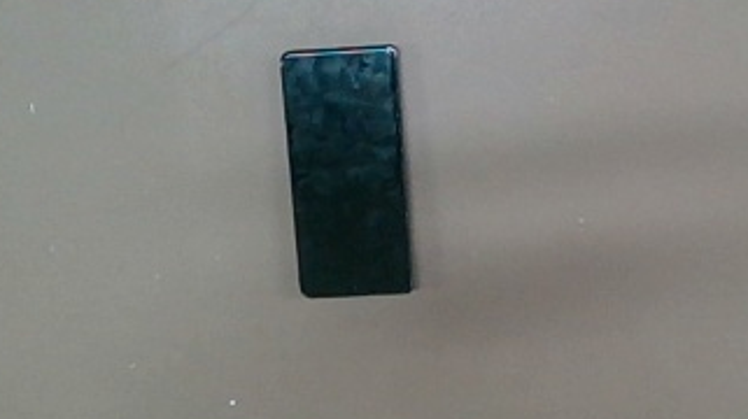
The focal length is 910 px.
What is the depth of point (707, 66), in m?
0.566
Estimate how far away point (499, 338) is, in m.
0.591
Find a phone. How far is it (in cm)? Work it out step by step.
Position in the image: (343, 122)
Endpoints: (338, 49), (356, 293)
Apparent size = sqrt((356 - 338)^2 + (293 - 49)^2) = 245 px
Actual size ≈ 15.5 cm
Distance from the camera = focal length * actual size / apparent size = 910 * 15.5 / 245 = 57.6 cm
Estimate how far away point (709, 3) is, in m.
0.559
